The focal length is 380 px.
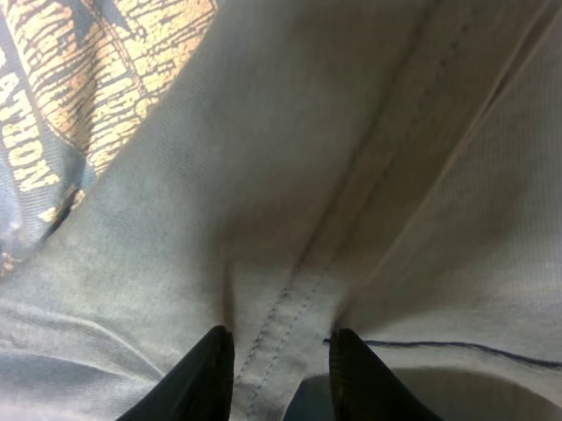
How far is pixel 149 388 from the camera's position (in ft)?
0.39

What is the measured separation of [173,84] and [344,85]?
0.123ft

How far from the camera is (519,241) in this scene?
8.2 centimetres

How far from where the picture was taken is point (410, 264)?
0.291 ft

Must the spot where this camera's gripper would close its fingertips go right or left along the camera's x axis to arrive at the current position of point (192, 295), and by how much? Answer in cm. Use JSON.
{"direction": "left", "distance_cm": 2.3}

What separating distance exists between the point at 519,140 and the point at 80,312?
0.12 metres

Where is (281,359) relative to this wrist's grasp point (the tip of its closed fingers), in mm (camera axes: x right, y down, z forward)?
(1, 7, 11)

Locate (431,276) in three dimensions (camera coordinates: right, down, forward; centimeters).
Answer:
(3.5, 1.5, 8.9)

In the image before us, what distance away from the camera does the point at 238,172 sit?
86 millimetres

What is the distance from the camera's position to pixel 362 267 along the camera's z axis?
0.09 meters

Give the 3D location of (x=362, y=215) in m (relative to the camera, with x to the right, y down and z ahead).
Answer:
(0.019, 0.001, 0.087)

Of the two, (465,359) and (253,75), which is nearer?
(253,75)

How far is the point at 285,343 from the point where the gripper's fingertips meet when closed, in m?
0.009

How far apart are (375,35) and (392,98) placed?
1.2 centimetres

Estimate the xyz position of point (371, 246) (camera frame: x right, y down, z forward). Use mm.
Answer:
(21, 8, 89)

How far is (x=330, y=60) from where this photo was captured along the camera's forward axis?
0.242ft

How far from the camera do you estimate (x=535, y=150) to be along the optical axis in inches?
2.95

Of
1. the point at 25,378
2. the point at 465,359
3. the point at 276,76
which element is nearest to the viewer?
the point at 276,76

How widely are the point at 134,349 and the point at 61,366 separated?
0.03m

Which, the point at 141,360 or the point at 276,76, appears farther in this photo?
the point at 141,360

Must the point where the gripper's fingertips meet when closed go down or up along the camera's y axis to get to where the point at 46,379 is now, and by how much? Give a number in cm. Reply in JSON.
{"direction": "down", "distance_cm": 2.3}

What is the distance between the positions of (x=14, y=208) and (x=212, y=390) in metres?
0.08

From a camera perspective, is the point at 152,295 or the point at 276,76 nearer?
the point at 276,76

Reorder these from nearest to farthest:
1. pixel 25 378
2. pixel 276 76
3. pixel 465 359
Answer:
pixel 276 76, pixel 465 359, pixel 25 378

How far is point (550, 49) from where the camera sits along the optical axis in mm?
67

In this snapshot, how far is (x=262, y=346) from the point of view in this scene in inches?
4.13

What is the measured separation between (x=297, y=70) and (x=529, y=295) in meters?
0.07
